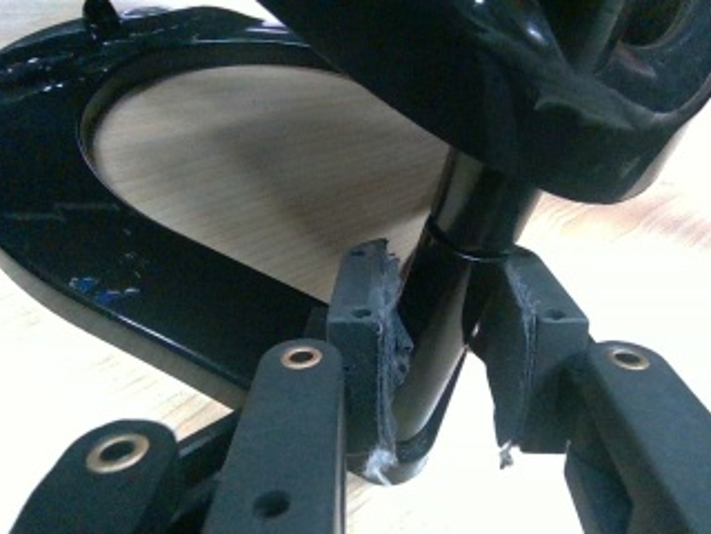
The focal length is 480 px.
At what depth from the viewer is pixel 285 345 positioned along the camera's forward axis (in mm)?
76

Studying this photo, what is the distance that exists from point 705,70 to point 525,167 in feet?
0.12

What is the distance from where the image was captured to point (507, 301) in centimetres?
8.5

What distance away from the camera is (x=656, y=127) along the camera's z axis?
0.07m

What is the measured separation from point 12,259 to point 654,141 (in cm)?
15.0

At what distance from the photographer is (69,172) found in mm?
166

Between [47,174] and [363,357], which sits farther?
[47,174]

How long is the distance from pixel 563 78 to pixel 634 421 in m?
0.05

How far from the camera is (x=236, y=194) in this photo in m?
0.20

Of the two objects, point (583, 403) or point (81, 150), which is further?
point (81, 150)

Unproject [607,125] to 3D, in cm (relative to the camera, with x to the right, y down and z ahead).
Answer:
(3.5, -2.0, 6.4)

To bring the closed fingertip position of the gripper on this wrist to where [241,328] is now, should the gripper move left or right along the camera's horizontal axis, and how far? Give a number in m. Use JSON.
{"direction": "left", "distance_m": 0.045}

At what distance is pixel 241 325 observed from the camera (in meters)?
0.12

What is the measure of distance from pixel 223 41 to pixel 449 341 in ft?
0.81

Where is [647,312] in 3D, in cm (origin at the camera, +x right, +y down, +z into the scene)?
(12.5, 1.9, 19.7)

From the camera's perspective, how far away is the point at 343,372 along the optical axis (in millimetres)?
71

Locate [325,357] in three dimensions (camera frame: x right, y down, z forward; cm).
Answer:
(-0.4, 1.4, 7.3)

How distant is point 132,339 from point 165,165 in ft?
0.35

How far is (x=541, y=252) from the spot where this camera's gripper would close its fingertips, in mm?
122

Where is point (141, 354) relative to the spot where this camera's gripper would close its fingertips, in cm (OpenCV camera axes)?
(-7.5, 1.6, 2.1)

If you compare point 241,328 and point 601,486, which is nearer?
point 601,486

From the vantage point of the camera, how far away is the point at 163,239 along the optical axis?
0.465 feet

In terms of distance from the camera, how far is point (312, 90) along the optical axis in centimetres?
29.1

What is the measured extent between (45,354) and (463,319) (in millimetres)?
116

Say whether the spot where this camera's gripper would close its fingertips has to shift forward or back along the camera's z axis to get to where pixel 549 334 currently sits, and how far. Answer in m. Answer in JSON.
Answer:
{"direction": "back", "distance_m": 0.038}

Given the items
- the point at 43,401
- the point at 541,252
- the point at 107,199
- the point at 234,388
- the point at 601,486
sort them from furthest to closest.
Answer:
the point at 541,252
the point at 107,199
the point at 43,401
the point at 234,388
the point at 601,486

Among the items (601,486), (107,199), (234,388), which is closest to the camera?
(601,486)
